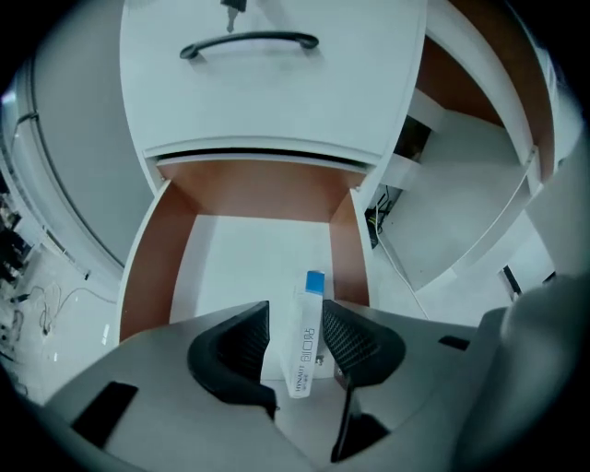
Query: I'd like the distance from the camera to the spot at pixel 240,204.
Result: approximately 236 millimeters
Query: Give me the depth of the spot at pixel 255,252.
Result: approximately 243 millimeters
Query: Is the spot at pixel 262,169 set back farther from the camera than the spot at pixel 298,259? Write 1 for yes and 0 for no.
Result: 0
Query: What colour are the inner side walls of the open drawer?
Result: Reddish brown
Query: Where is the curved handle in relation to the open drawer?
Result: The curved handle is on the closed white front above the open drawer.
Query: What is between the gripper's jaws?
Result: A slim white box with a blue end
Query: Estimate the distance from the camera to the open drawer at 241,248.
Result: approximately 243 millimeters
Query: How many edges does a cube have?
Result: Twelve
